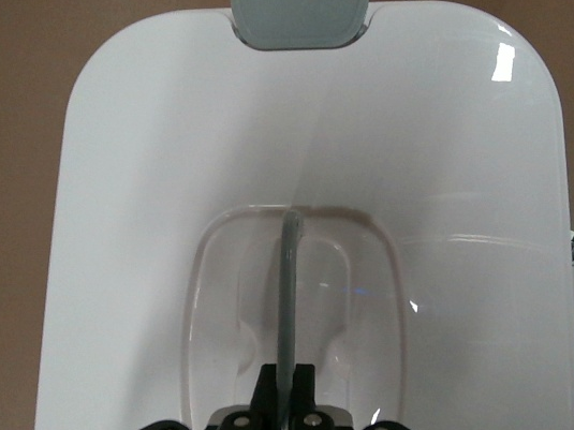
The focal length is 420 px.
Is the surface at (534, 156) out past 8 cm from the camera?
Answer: Yes.
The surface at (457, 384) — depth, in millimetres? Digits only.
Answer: 173
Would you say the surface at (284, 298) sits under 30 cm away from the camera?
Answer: Yes.
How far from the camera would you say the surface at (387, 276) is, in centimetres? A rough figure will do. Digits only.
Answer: 19
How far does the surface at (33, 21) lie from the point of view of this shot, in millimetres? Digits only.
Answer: 382
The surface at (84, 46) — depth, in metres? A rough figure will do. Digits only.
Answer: 0.39
